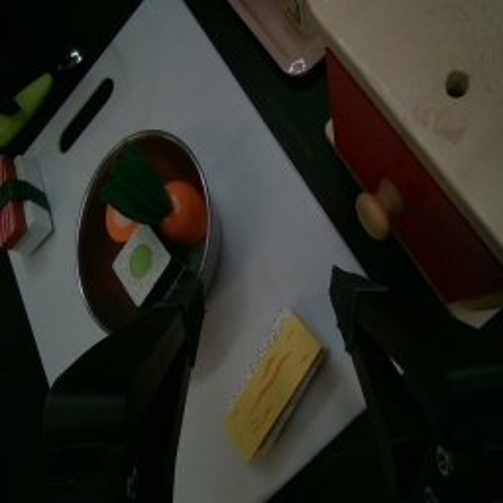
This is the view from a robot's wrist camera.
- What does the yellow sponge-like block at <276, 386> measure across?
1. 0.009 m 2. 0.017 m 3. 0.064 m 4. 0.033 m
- 4
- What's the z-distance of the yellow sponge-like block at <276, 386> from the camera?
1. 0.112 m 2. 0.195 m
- 2
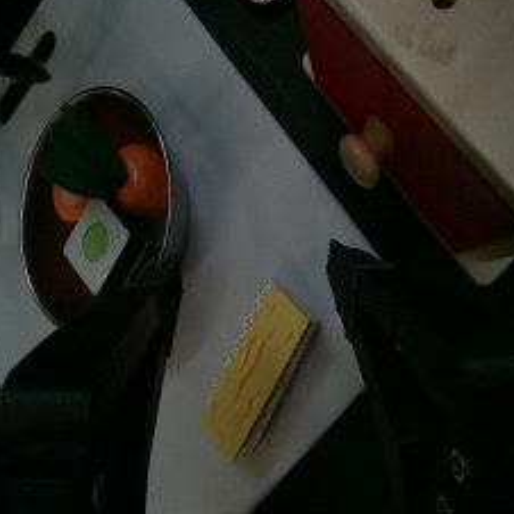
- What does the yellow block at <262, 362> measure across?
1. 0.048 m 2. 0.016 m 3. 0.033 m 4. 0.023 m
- 3
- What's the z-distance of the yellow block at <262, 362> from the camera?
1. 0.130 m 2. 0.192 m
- 2
